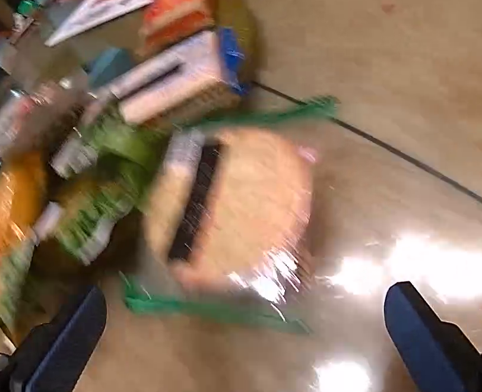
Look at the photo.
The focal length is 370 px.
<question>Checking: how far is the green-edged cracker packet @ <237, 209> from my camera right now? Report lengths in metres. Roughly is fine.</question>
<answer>0.14 metres.</answer>
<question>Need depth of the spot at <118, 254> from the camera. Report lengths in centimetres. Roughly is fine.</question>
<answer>22 centimetres.</answer>
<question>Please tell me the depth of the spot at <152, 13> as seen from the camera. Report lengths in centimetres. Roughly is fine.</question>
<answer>27 centimetres.</answer>
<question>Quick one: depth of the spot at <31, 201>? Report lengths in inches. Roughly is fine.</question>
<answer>8 inches.</answer>
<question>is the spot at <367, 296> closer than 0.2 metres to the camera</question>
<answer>Yes.</answer>
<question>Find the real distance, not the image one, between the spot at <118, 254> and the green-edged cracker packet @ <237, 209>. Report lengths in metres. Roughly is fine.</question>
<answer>0.11 metres.</answer>
